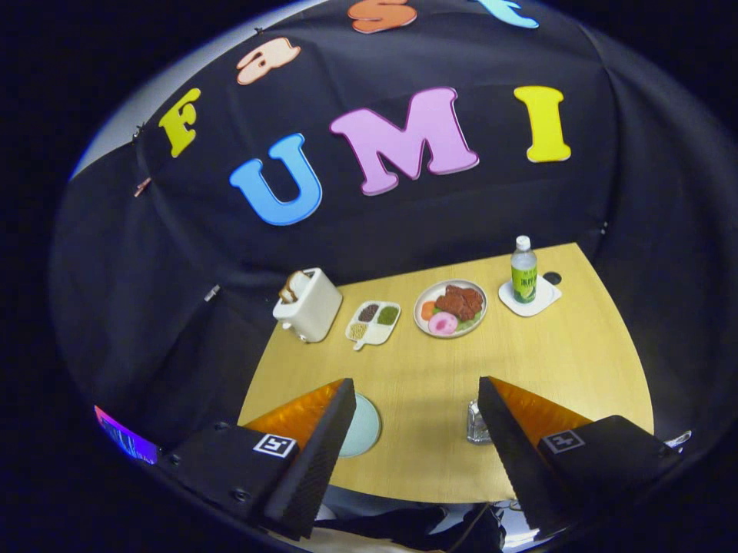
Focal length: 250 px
Question: Estimate depth: the pale plate at (364, 425). (in cm)
Answer: 48.9 cm

Question: Estimate depth: pixel (434, 403). (in cm)
Answer: 46.9 cm

Question: Estimate depth: pixel (322, 132). (in cm)
Answer: 63.5 cm

Question: Estimate depth: pixel (217, 217). (in cm)
Answer: 92.4 cm

Question: Estimate depth: pixel (460, 203). (in cm)
Answer: 72.7 cm

